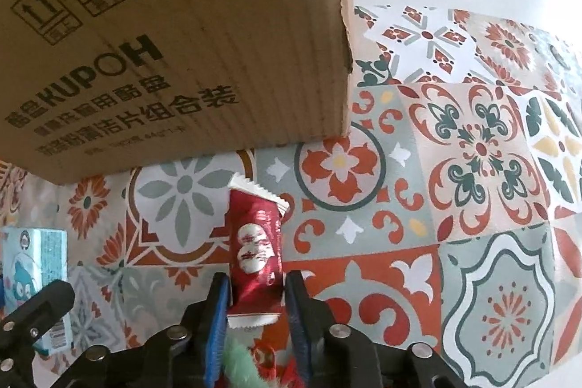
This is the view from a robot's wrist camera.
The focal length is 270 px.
Q: How wide do my fingers need to spread to hold the red snack packet near [255, 214]? (Unit: mm) Reply in plain English.
A: Around 22 millimeters across.
Q: What's the overall length of the red snack packet near [255, 214]? (Unit: mm) Reply in plain English.
A: It's about 66 millimeters long.
Q: The patterned cloth near [450, 224] is how far from the camera? (Unit: mm) Reply in plain English.
A: About 116 millimeters.
Q: Using depth, how far is the red snack packet near [255, 214] from the patterned cloth near [450, 224]? (Unit: mm) Reply in plain English.
A: Looks like 102 millimeters.
